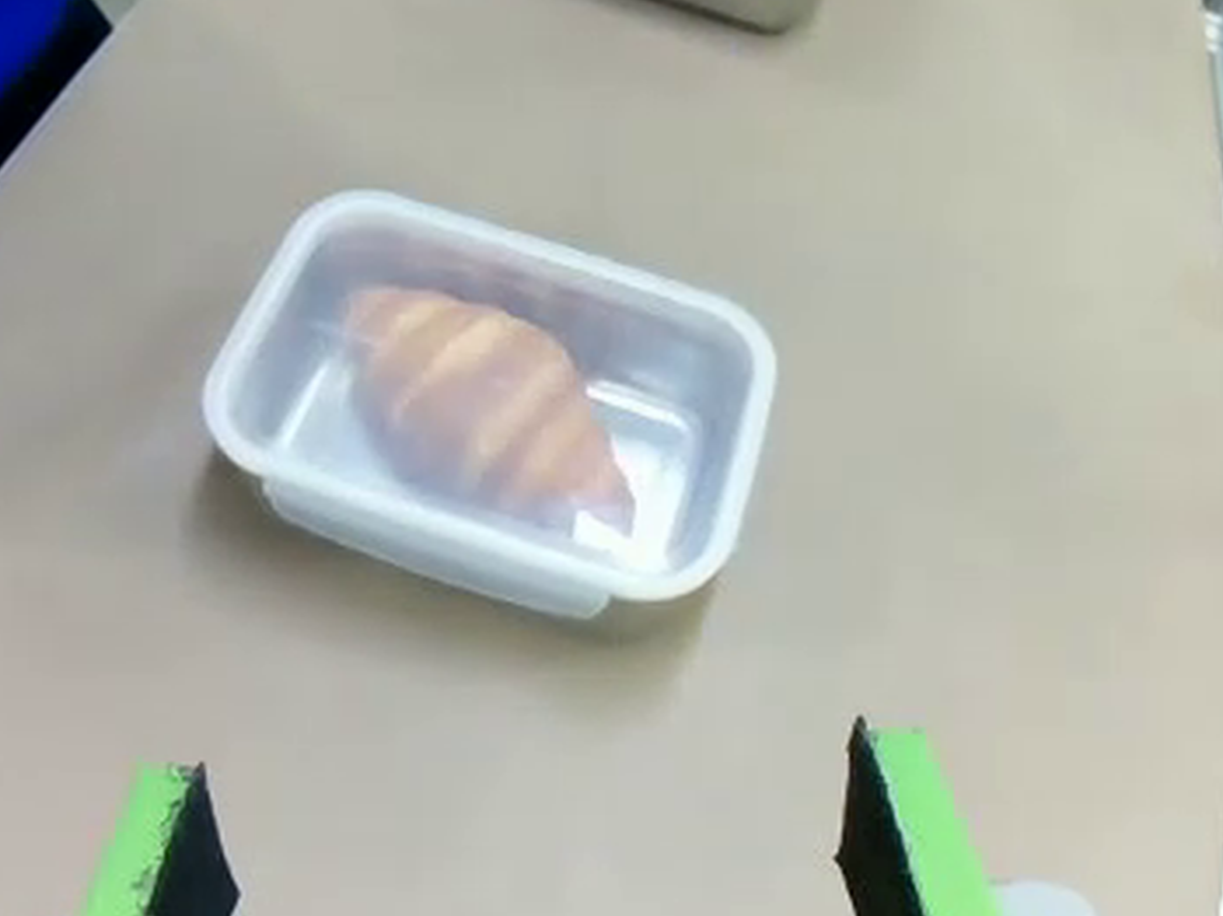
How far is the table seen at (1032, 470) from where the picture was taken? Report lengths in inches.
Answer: Roughly 20.6in.
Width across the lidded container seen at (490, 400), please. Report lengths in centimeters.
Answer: Around 13.3cm, I'd say.
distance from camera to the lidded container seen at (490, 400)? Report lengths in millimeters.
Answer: I'd estimate 472mm.
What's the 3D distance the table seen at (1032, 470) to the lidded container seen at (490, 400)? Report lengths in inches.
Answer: Around 9.6in, point to point.
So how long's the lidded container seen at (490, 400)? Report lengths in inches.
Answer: It's 7.8in long.
